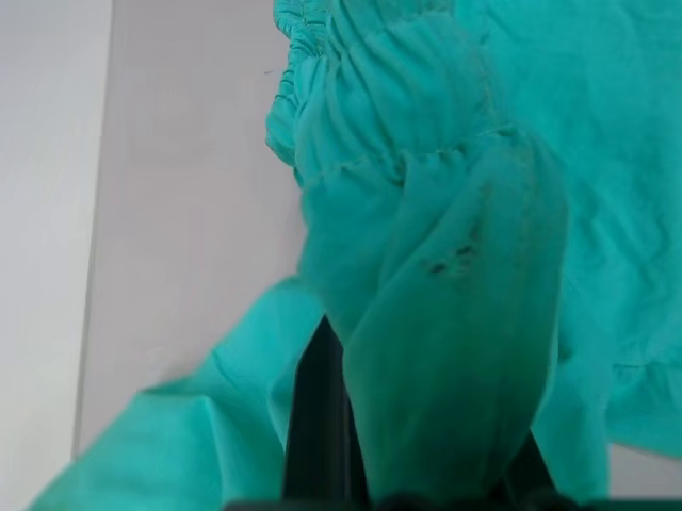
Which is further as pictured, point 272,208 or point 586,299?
point 272,208

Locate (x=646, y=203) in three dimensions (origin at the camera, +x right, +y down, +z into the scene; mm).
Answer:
(111, -19, 149)

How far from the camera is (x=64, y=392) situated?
0.206m

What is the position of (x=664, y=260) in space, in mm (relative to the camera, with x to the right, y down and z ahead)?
(113, 2, 143)

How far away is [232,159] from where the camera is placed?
24.2cm

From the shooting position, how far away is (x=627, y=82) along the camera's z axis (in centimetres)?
15.6

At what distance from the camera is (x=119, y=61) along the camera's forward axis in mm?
312

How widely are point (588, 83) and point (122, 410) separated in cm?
24.2

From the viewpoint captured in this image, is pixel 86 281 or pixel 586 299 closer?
pixel 586 299

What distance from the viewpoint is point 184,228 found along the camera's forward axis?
0.230 metres

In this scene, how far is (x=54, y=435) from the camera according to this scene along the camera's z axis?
0.197m

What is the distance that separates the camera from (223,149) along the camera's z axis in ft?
0.811

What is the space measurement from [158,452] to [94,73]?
0.943 ft

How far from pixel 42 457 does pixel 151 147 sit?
178mm

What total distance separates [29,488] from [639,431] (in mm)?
251

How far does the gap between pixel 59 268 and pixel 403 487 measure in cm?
24.4

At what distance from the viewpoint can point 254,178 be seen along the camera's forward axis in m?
0.233

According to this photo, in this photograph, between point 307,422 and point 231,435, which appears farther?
point 231,435

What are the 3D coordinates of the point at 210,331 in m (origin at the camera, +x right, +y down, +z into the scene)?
(-0.061, 0.036, 0.200)

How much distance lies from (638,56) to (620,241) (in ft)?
0.239

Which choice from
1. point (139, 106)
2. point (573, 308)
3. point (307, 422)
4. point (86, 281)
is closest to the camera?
point (307, 422)

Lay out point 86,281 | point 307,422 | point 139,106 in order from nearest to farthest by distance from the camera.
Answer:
point 307,422, point 86,281, point 139,106

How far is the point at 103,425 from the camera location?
0.633 ft
